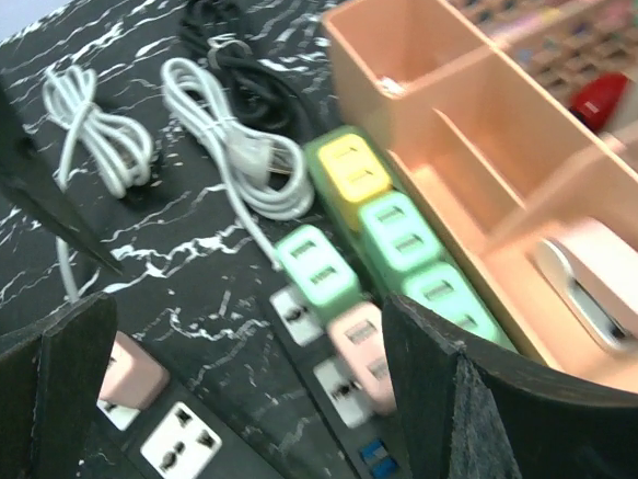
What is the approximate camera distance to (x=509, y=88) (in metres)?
0.262

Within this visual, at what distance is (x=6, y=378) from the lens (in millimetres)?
81

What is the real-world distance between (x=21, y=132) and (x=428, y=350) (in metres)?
0.168

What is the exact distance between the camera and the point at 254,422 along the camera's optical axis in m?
0.273

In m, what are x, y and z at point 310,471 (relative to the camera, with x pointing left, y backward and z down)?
(0.005, -0.257, 0.127)

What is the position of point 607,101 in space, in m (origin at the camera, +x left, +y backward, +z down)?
(-0.171, -0.301, -0.082)

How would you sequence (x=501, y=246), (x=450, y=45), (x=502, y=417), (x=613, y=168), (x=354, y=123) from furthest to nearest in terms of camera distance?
(x=354, y=123)
(x=450, y=45)
(x=501, y=246)
(x=613, y=168)
(x=502, y=417)

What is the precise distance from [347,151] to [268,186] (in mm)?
88

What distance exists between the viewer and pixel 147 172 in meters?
0.352

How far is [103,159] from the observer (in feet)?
1.151

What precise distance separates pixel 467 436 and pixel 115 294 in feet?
0.967

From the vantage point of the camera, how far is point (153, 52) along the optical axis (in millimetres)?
447

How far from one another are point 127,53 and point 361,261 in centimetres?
33.0

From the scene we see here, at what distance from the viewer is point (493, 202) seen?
0.892ft

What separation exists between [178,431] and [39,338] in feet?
0.565

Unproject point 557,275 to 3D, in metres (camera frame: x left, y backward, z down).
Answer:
(-0.118, -0.250, 0.018)

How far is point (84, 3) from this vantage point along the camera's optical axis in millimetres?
509

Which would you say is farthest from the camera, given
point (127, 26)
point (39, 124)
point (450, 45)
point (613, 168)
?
point (127, 26)

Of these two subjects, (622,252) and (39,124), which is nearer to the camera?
(622,252)

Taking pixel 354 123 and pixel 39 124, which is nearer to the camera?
pixel 354 123

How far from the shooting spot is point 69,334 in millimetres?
109

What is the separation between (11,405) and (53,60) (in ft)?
1.624

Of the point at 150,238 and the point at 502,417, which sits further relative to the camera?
the point at 150,238
